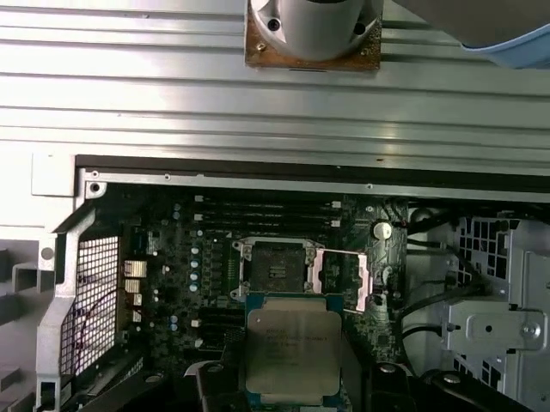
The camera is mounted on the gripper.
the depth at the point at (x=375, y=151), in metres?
About 0.404 m from the camera.
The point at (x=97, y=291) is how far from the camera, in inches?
About 11.7 in from the camera.
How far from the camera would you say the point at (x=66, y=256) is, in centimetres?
It's roughly 24.7 cm from the lens.
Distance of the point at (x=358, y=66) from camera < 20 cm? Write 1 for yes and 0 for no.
0
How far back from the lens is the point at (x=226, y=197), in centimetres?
37.7 cm from the camera.
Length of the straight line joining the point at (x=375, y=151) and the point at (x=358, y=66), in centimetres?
About 10.1 cm.
